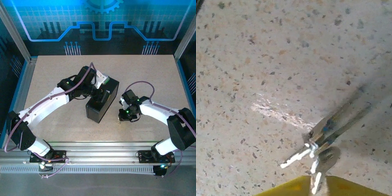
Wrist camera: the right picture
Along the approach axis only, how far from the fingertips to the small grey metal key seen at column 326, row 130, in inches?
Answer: 1.0 in from the fingertips.
